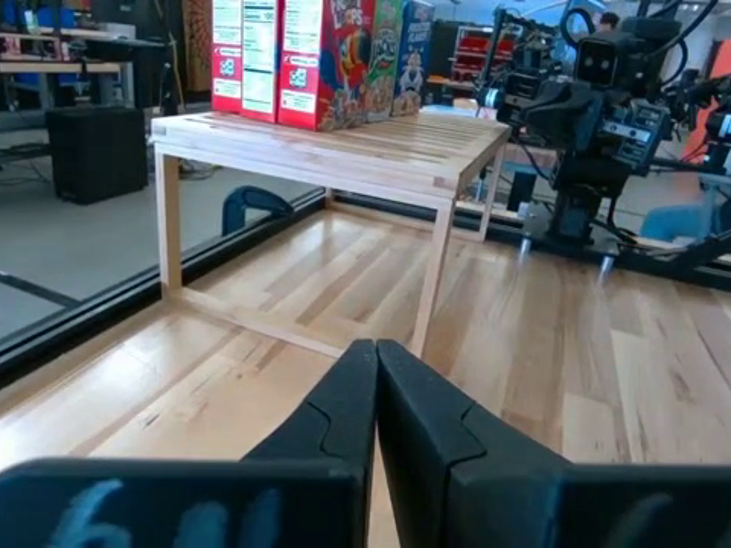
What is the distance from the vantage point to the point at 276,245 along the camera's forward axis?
0.623 meters

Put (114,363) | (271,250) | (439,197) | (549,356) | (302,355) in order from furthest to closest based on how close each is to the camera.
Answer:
(271,250), (549,356), (302,355), (114,363), (439,197)

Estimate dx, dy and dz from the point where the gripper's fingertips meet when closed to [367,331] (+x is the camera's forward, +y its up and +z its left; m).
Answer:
(0.348, -0.033, 0.002)

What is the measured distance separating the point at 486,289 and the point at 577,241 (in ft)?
0.677

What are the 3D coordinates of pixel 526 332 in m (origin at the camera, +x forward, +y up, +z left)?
(0.492, -0.058, -0.157)

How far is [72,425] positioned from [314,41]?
1.067ft

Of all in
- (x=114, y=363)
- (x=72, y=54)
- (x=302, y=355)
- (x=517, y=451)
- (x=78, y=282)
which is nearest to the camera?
(x=517, y=451)

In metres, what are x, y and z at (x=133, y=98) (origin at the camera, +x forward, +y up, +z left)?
(3.886, 1.428, 1.885)

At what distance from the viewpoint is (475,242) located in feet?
2.351

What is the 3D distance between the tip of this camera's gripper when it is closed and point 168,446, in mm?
242

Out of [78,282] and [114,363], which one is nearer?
[114,363]

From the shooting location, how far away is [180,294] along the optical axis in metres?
0.461

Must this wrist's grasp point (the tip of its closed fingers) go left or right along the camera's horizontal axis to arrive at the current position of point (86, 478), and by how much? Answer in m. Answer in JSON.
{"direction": "left", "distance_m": 0.023}

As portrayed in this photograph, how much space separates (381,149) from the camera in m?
0.374

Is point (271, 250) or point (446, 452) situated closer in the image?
point (446, 452)

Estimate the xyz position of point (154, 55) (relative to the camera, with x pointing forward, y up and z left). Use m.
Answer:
(3.880, 1.767, 1.705)

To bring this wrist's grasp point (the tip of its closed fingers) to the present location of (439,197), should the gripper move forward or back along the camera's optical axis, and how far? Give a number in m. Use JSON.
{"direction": "forward", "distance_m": 0.224}

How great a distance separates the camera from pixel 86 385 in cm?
33.6

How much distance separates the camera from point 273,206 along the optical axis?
0.666m

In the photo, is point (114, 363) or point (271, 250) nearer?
point (114, 363)

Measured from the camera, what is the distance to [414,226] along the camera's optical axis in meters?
0.759

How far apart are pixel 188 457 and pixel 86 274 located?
234.8 centimetres

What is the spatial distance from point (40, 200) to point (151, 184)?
2.519 ft

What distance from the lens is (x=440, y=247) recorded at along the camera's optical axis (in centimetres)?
34.8

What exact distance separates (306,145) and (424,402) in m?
0.308

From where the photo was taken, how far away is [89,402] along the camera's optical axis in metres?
0.322

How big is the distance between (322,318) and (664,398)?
0.297 meters
